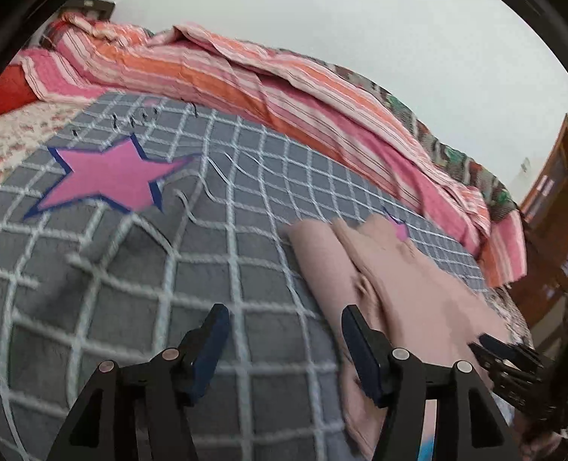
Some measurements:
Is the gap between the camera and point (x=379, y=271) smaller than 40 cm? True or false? true
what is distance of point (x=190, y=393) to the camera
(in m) approximately 0.058 m
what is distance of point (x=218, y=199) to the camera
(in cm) approximately 20.5 cm
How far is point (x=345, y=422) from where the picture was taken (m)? approximately 0.098 m
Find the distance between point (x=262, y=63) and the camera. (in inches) approximately 14.4 in
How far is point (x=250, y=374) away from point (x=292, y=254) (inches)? approximately 4.4 in
